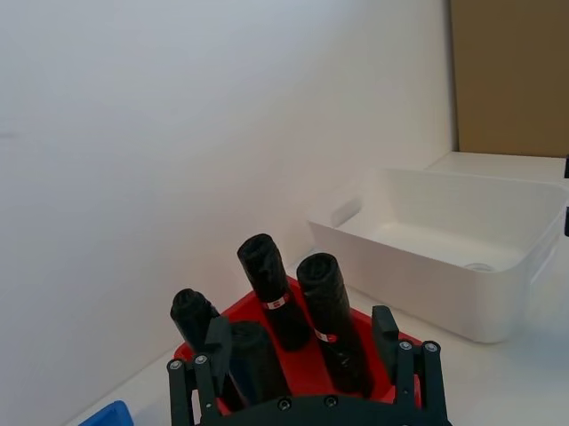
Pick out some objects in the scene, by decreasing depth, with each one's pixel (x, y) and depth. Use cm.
- brown cardboard box: [511, 58], 69.8 cm
- white plastic bin: [460, 254], 53.3 cm
- red container: [305, 371], 42.5 cm
- black cylindrical roll: [260, 257], 38.2 cm
- black cylindrical roll: [191, 312], 33.6 cm
- black cylindrical roll: [320, 278], 31.8 cm
- black cylindrical roll: [255, 370], 26.9 cm

